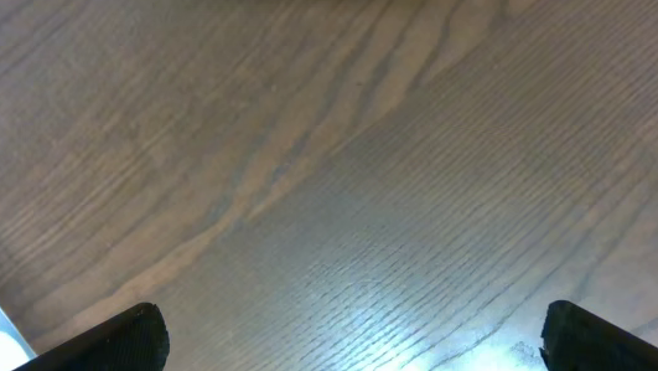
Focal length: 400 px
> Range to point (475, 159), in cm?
Approximately 26.2 centimeters.
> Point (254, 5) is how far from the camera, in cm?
The camera is 27.1 centimeters from point (254, 5).
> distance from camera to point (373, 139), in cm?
Close to 27.0 centimeters.
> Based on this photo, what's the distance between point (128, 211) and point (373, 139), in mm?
Around 187 millimeters, point to point.
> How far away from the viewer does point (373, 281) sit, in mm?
281 millimeters.
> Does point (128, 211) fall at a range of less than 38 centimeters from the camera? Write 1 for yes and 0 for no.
1
